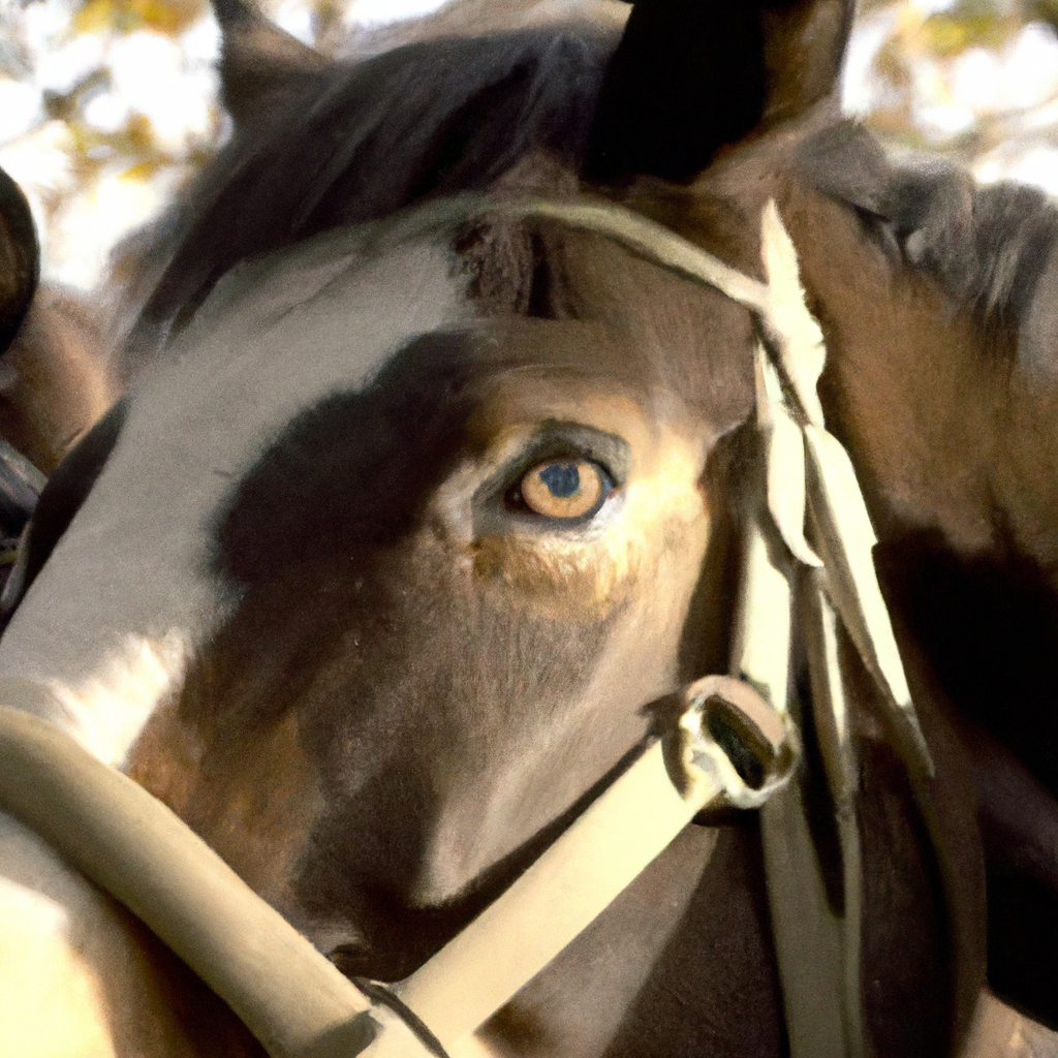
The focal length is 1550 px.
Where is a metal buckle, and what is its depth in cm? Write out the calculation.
Location: (736, 741)
Edges: (689, 685), (777, 789)
Size in pixels = √((777 - 689)² + (789 - 685)²) = 136 px
Actual size ≈ 5.0 cm
Distance from the camera = focal length · actual size / size in pixels = 1550 · 5.0 / 136 = 57.0 cm
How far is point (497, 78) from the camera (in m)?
0.619
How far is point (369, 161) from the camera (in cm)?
61.4
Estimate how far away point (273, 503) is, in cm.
53.4
